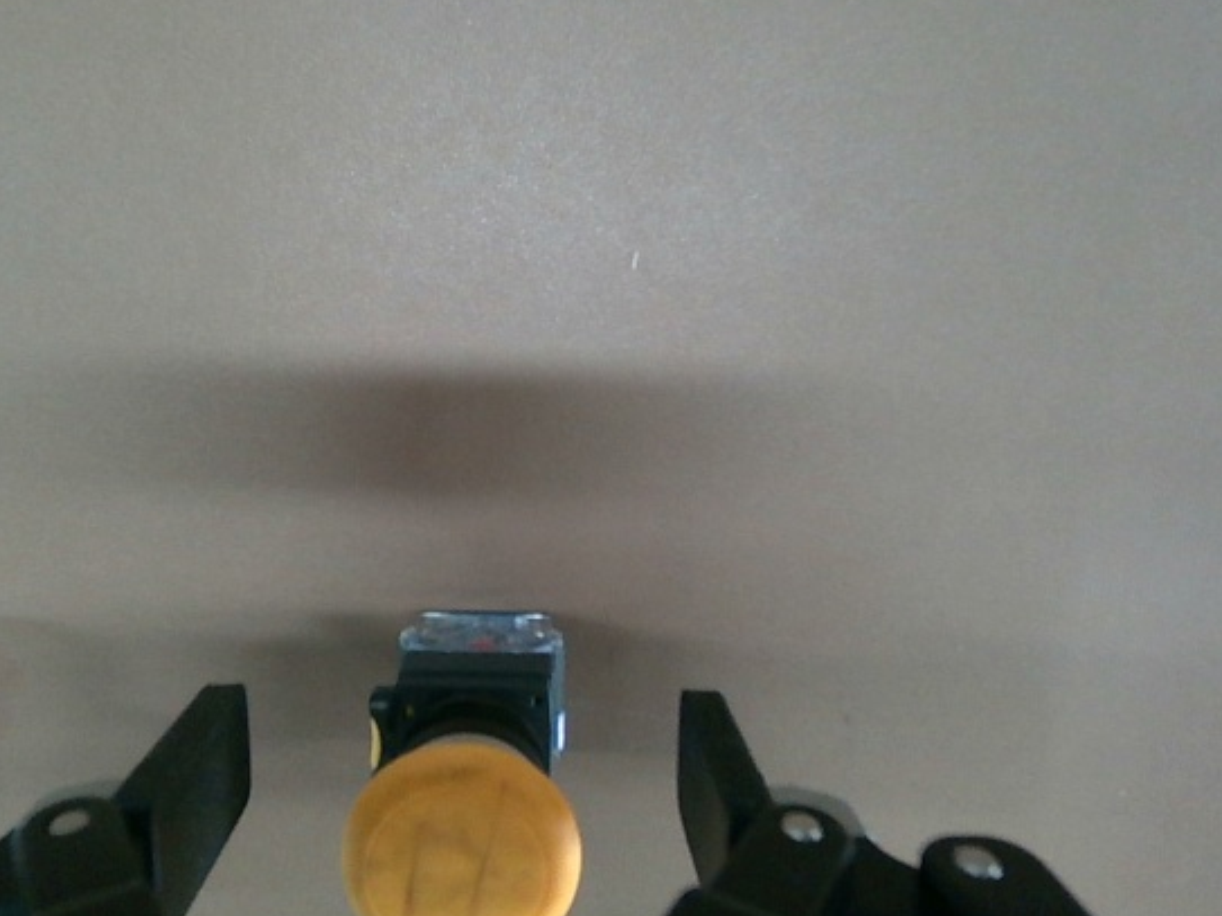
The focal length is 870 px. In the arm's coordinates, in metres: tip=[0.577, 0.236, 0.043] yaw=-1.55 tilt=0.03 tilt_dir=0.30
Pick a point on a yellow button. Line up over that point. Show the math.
Yellow button: pixel (464, 842)
Where the gripper would land: (470, 723)
Gap right in the image ≈ 0.001 m
Gap up in the image ≈ -0.007 m
Image right, in the arm's axes = (cos(yaw), sin(yaw)) = (cos(-1.55), sin(-1.55)) = (0.021, -1.000)
Image up, in the arm's axes = (-sin(yaw), cos(yaw)) = (1.000, 0.021)
Move = gap right * image right + gap up * image up = 0.001 * (0.021, -1.000) + (-0.007) * (1.000, 0.021) = (-0.007, -0.001) m
Goal = tip + move = (0.577, 0.236) + (-0.007, -0.001) = (0.570, 0.235) m
Length of the move = sqrt((-0.007)^2 + (-0.001)^2) = 0.007 m
Lined up before the move (within 0.02 m)? 0.007 < 0.02, so yes
